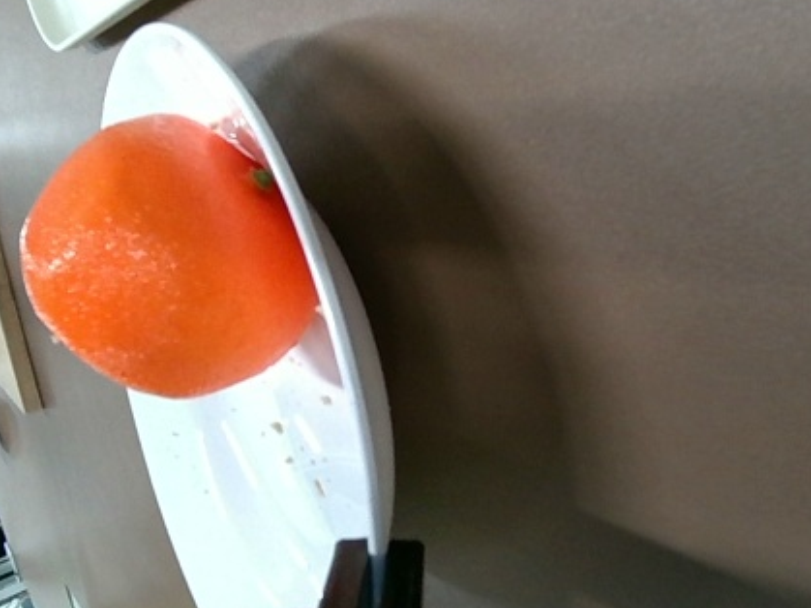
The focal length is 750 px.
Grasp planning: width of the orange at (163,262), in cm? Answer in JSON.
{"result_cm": 7.2}
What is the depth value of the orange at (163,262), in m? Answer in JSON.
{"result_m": 0.176}
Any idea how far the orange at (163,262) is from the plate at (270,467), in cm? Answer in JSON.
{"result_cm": 10.6}
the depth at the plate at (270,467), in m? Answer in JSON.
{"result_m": 0.259}
